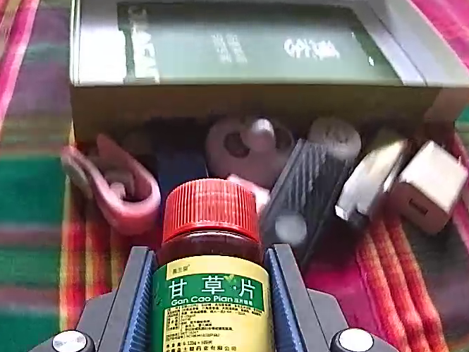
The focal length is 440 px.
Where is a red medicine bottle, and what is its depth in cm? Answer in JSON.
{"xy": [213, 302], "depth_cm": 9.2}
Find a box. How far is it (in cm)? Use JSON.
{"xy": [243, 40], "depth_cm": 28.0}
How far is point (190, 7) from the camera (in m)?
0.299
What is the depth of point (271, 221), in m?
0.166
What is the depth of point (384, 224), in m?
0.199
